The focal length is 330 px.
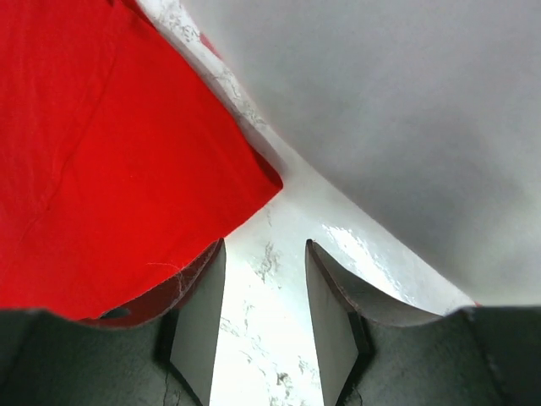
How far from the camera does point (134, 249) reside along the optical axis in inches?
9.74

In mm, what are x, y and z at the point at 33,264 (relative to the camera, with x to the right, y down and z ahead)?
(-230, 59, 319)

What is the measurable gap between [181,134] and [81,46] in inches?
3.77

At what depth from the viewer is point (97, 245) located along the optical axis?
266 millimetres

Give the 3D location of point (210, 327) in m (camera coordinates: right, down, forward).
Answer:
(-0.019, 0.041, 0.109)

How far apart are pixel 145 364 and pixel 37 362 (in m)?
0.023

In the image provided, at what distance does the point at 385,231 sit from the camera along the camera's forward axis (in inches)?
6.46

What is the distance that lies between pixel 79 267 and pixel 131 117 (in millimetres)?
153

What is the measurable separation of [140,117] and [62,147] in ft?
0.290

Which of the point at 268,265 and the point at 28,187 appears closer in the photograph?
the point at 268,265

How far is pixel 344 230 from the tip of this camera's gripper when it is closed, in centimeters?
4.9

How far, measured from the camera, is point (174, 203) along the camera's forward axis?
0.218 meters

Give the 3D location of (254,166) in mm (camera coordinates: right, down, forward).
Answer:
(-8, -21, 185)

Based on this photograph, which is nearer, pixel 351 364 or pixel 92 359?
pixel 92 359

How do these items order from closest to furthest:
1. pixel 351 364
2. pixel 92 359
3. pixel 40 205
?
pixel 92 359 < pixel 351 364 < pixel 40 205

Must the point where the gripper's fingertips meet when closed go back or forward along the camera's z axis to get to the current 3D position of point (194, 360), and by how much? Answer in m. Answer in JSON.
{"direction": "back", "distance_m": 0.063}

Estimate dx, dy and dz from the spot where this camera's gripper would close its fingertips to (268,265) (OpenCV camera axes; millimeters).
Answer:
(1, 16, 52)

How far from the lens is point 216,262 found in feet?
0.394

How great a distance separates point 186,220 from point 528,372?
8.00 inches

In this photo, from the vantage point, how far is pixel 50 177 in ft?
0.886

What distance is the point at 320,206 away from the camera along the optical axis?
0.175 meters

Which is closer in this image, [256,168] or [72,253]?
[256,168]

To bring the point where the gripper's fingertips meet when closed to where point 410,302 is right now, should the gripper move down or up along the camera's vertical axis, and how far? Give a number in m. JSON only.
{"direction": "down", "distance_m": 0.030}

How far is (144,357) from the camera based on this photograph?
0.174 ft

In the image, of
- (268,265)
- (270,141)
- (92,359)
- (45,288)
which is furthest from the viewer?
(45,288)

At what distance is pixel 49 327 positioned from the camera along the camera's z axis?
0.036 meters
